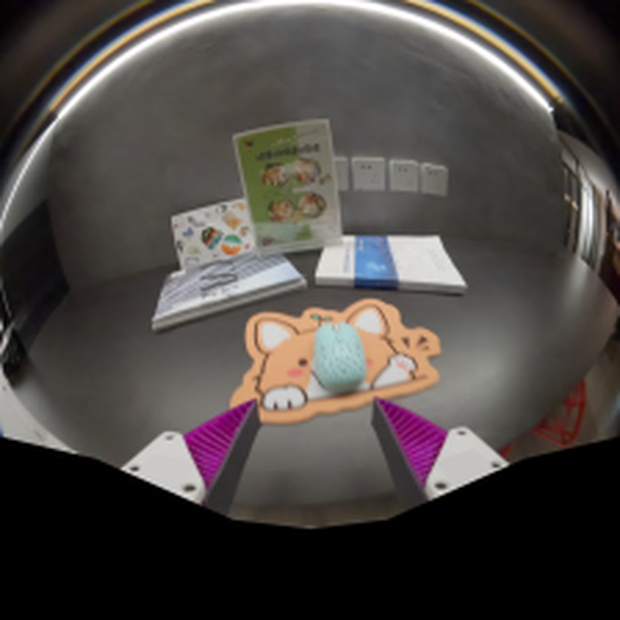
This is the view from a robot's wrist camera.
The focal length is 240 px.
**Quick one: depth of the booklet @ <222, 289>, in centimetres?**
45.8 centimetres

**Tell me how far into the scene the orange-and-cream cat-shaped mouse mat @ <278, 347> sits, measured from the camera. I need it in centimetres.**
32.8 centimetres

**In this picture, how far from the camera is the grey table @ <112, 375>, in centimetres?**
28.8 centimetres

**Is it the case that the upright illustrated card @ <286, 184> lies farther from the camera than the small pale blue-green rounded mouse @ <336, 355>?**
Yep

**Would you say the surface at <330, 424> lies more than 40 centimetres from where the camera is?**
Nope

